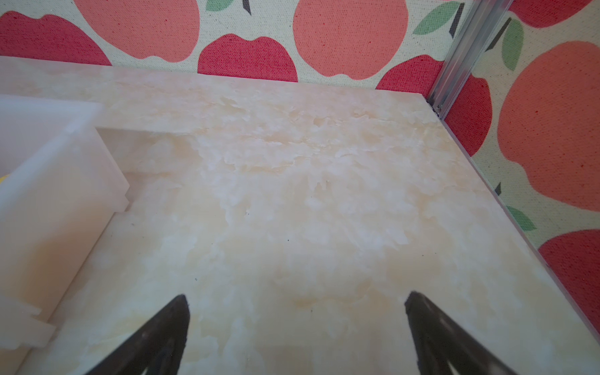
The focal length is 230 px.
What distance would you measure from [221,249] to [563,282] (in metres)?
0.358

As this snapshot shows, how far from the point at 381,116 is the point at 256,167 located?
0.208 meters

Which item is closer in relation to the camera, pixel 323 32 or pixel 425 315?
pixel 425 315

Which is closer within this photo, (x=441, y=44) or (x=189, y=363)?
(x=189, y=363)

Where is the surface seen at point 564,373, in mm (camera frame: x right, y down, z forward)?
(175, 115, 155)

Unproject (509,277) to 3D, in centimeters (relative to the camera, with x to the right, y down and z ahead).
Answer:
(17.6, 7.1, 19.4)

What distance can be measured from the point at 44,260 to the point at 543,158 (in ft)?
1.541

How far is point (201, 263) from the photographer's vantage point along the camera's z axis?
0.176m

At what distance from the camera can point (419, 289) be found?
7.10 inches

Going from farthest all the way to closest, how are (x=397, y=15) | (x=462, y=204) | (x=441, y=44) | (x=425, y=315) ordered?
(x=441, y=44)
(x=397, y=15)
(x=462, y=204)
(x=425, y=315)

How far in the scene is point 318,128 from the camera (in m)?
0.303

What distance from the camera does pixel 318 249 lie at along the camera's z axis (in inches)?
7.59

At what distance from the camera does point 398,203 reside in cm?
23.3

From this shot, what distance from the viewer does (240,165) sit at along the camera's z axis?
24.6 cm

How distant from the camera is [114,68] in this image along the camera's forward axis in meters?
0.354

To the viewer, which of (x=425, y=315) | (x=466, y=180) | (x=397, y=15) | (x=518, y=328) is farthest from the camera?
(x=397, y=15)

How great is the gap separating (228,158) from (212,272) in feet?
0.397

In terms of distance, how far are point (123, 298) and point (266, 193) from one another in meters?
0.130

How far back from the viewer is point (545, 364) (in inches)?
6.18

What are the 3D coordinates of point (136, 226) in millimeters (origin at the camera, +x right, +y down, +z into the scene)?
(-138, 30, 190)

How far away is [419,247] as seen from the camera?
204 millimetres

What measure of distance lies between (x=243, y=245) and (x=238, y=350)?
67mm

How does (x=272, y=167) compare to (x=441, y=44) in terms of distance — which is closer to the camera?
(x=272, y=167)
